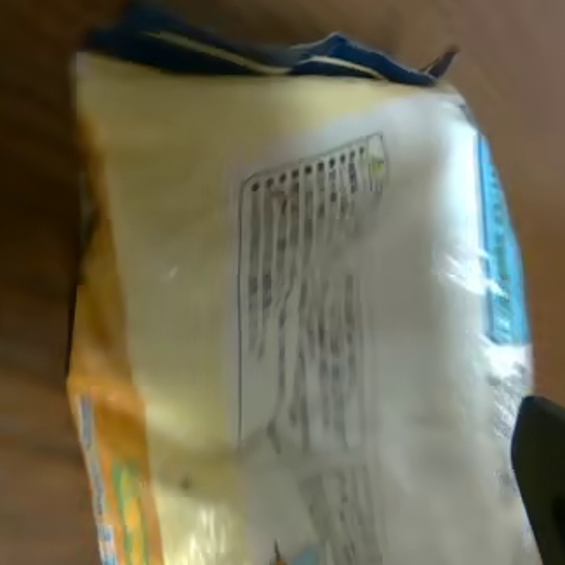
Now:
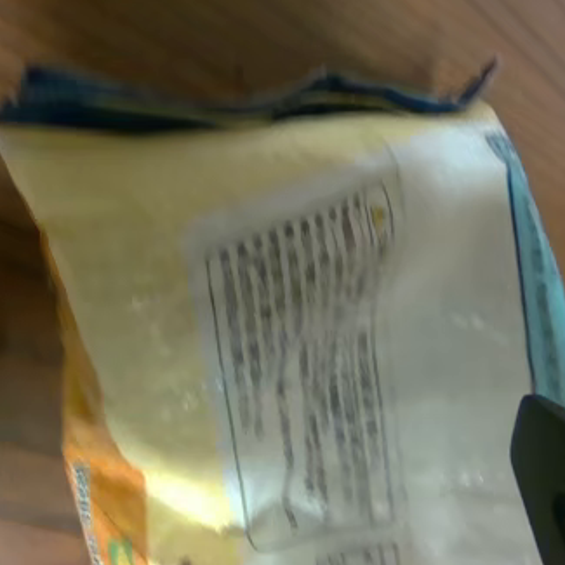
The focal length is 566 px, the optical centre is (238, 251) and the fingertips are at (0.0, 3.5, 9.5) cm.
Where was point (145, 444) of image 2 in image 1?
[160, 366]
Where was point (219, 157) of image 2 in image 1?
[256, 100]
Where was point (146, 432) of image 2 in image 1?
[164, 353]
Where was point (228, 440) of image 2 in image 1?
[235, 365]
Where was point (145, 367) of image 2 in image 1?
[173, 288]
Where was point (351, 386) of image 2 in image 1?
[337, 322]
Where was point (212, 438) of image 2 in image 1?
[223, 362]
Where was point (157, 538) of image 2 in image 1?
[160, 458]
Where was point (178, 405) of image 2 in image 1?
[196, 328]
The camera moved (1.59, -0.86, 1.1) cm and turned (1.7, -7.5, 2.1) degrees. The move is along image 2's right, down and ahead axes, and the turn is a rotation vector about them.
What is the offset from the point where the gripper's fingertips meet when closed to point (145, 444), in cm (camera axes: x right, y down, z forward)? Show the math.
Same point in image 1: (160, 366)
Lens distortion: small
Corrected for the turn = (160, 366) rotated by (-1.7, 7.5, -2.1) degrees = (239, 384)
Parallax in x = 239 - 145 = 94 px
Pixels from centre = 239 - 238 = 1 px
Depth = (focal length * move right - pixels from centre * move ahead) / parallax = (566 * 1.59 - 1 * 1.1) / 94 = (899.94 - 1.1) / 94 = 898.84 / 94 = 9.6 cm
Right of the camera = (x - centre x) * depth / focal length = (145 - 238) * 9.6 / 566 = -1.6 cm
Down from the camera = (y - centre y) * depth / focal length = (444 - 251) * 9.6 / 566 = 3.3 cm
From the fingertips = (right, down, depth) - fingertips = (-1.6, 3.3, 9.6) - (0.0, 3.5, 9.5) = (-1.6, -0.2, 0.1) cm
Between the fingers? yes
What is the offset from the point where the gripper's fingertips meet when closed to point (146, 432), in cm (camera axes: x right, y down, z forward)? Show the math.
Same point in image 1: (164, 353)
Lens distortion: small
Corrected for the turn = (164, 353) rotated by (-1.7, 7.5, -2.1) degrees = (242, 371)
Parallax in x = 242 - 146 = 96 px
Pixels from centre = 242 - 238 = 4 px
Depth = (focal length * move right - pixels from centre * move ahead) / parallax = (566 * 1.59 - 4 * 1.1) / 96 = (899.94 - 4.4) / 96 = 895.54 / 96 = 9.3 cm
Right of the camera = (x - centre x) * depth / focal length = (146 - 238) * 9.3 / 566 = -1.5 cm
Down from the camera = (y - centre y) * depth / focal length = (432 - 251) * 9.3 / 566 = 3.0 cm
From the fingertips = (right, down, depth) - fingertips = (-1.5, 3.0, 9.3) - (0.0, 3.5, 9.5) = (-1.5, -0.5, -0.2) cm
Between the fingers? yes
